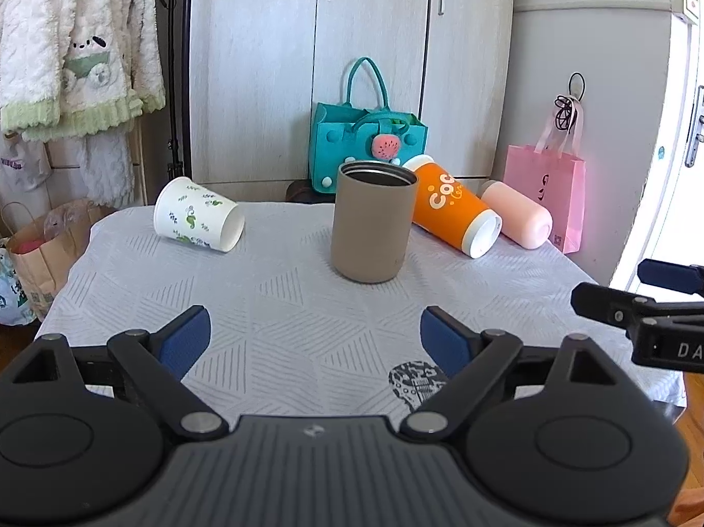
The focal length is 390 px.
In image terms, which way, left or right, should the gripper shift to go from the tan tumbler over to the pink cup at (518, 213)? Right.
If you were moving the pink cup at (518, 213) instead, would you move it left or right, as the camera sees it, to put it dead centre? Left.
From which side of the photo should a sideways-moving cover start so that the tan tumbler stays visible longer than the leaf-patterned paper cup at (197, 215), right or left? Left.
